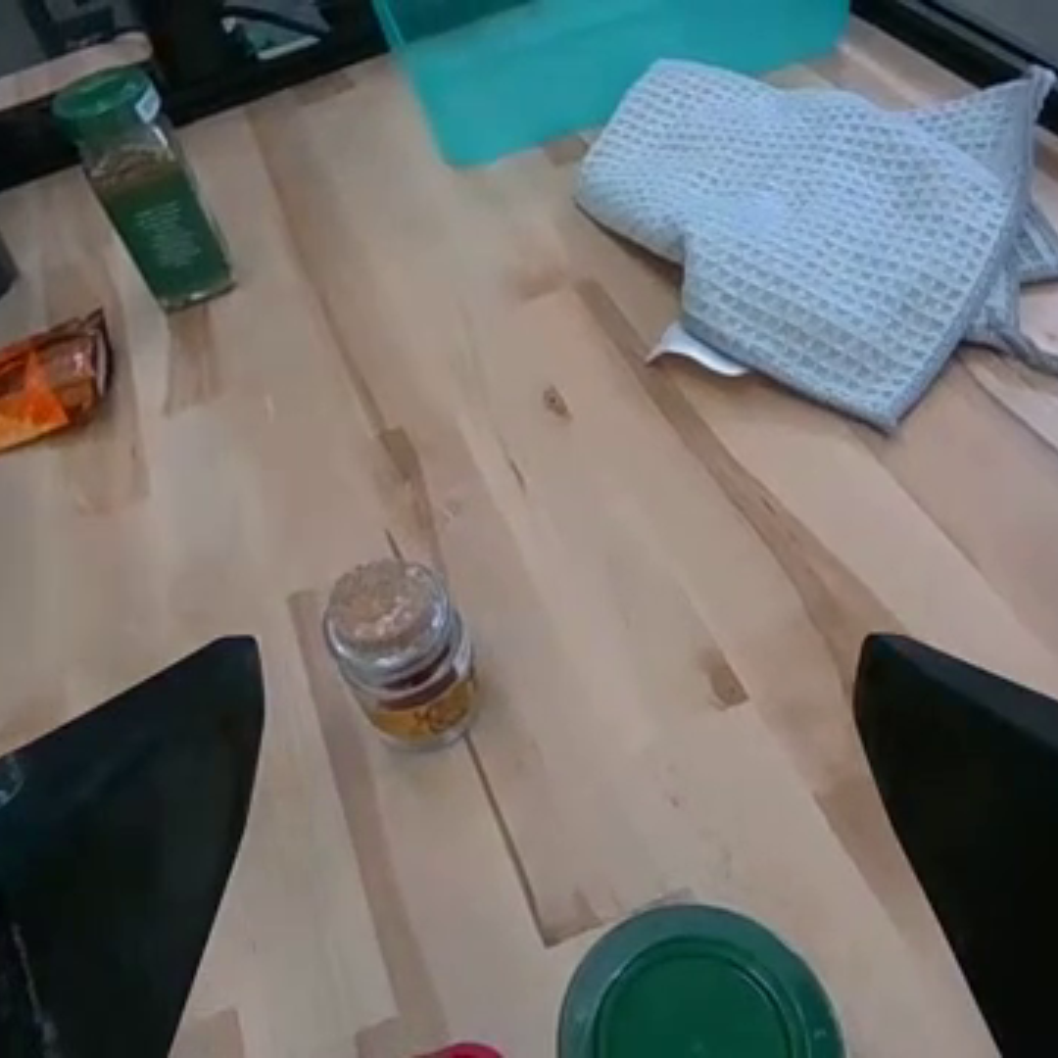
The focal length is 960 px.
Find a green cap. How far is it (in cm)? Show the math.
Position in the image: (689, 988)
Endpoints: (571, 981), (815, 981)
Span in the image = 815 − 571 = 244 px
Actual span ≈ 3.9 cm
Depth = focal length × actual span / span in the image = 960 × 3.9 / 244 = 15.3 cm
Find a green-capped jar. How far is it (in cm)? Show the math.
Position in the image: (107, 113)
Endpoints: (107, 208), (186, 169)
Span in the image = √((186 − 107)² + (208 − 169)²) = 88 px
Actual span ≈ 4.2 cm
Depth = focal length × actual span / span in the image = 960 × 4.2 / 88 = 45.8 cm
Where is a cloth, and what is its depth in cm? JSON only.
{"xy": [844, 218], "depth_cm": 39.9}
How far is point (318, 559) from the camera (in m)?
0.370
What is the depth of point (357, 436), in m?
0.409
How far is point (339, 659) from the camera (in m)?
0.280
